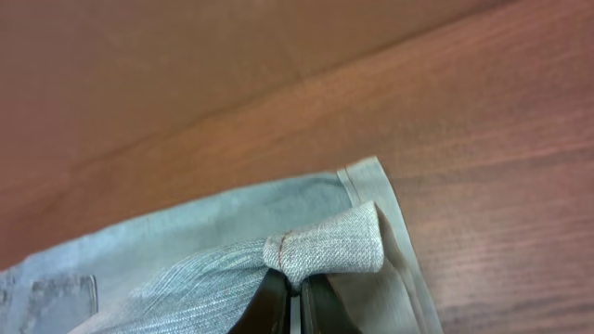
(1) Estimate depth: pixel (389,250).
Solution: The distance from the camera to pixel (389,250) is 0.225 m.
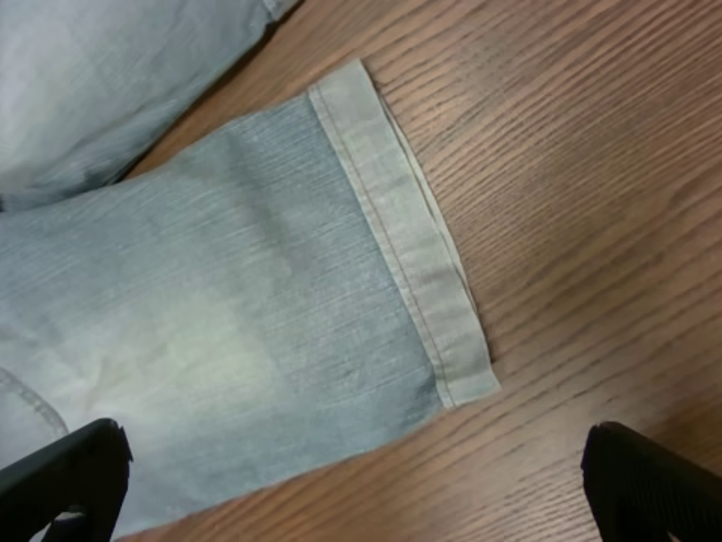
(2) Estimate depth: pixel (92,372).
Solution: The distance from the camera to pixel (92,372) is 0.355 m.
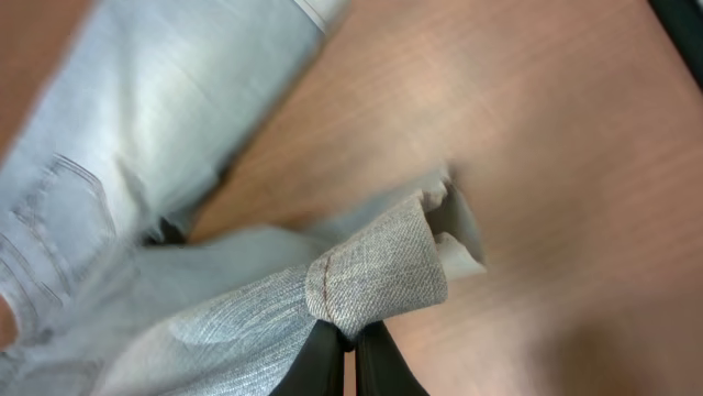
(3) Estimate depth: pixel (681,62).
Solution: The distance from the camera to pixel (681,62) is 0.231 m.
